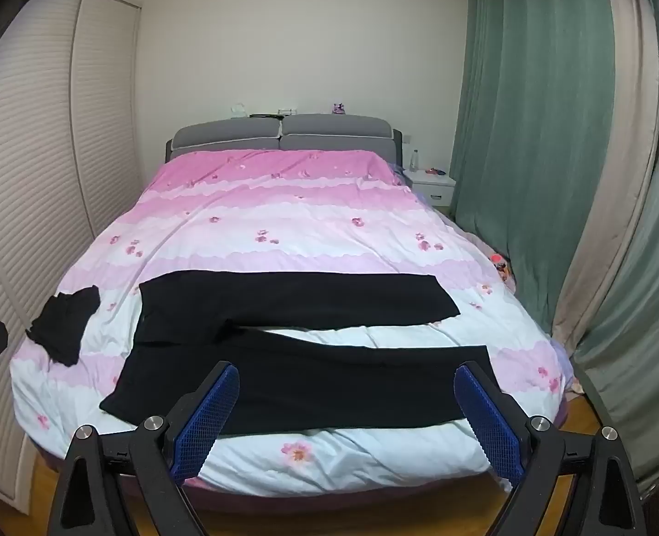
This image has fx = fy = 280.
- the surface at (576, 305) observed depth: 103.7 cm
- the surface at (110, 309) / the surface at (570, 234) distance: 202.6 cm
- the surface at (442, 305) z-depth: 75.0 cm
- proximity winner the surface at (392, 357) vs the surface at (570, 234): The surface at (392, 357)
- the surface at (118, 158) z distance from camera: 172.9 cm
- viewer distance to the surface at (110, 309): 67.8 cm
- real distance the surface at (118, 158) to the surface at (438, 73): 277.5 cm
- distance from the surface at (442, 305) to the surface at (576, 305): 99.5 cm
